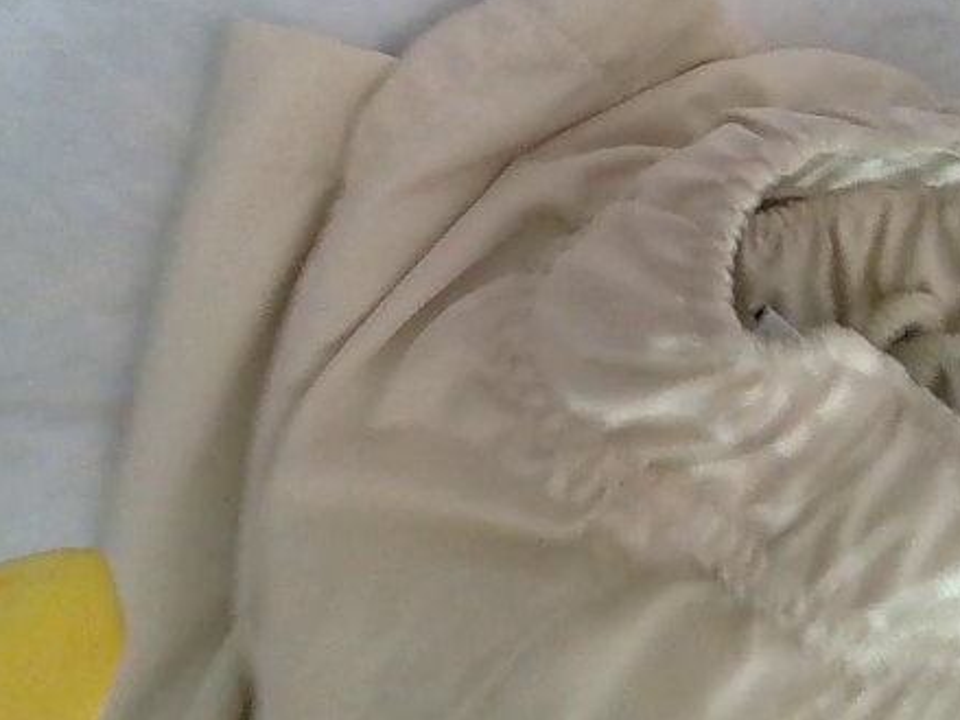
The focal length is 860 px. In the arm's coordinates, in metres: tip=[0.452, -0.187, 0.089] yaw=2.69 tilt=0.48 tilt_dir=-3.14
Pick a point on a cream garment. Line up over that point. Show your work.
Cream garment: at (482, 502)
Going straight down, the gripper lands at: (419, 431)
Offset right in the picture ≈ 0.007 m
Offset up in the picture ≈ -0.011 m
Picture right, in the arm's axes = (cos(yaw), sin(yaw)) = (cos(2.69), sin(2.69)) = (-0.900, 0.436)
Picture up, in the arm's axes = (-sin(yaw), cos(yaw)) = (-0.436, -0.900)
Move = offset right × picture right + offset up × picture up = 0.007 × (-0.900, 0.436) + (-0.011) × (-0.436, -0.900) = (-0.002, 0.013) m
Goal = tip + move = (0.452, -0.187) + (-0.002, 0.013) = (0.450, -0.174) m
Length of the move = √((-0.002)² + 0.013²) = 0.013 m
Lined up already (within 0.02 m)? 0.013 < 0.02, so yes
